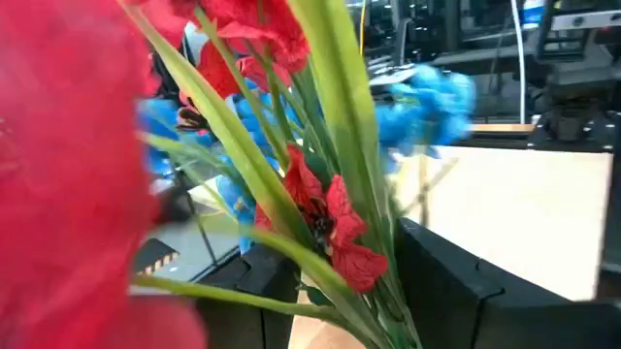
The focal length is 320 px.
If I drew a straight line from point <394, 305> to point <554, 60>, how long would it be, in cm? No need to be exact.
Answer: Around 26 centimeters.
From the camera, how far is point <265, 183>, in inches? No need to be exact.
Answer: The depth is 3 inches.
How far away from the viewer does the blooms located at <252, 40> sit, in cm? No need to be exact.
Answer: Close to 8 centimeters.
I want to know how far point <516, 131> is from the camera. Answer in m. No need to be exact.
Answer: I'd estimate 0.68 meters.
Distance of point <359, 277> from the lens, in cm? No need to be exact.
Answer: 8 centimeters from the camera.
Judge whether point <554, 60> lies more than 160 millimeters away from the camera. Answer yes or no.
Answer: Yes
